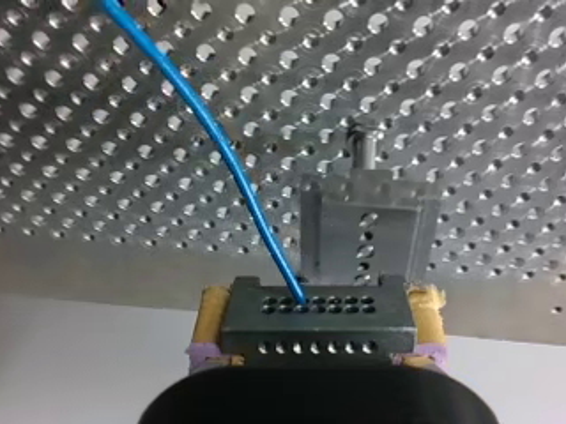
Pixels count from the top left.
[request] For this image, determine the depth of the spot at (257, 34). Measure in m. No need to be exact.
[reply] approx. 0.25 m
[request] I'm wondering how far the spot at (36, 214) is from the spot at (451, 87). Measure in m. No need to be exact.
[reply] approx. 0.26 m
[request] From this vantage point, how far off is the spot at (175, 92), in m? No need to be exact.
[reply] approx. 0.28 m
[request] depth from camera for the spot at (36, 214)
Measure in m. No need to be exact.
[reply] approx. 0.35 m
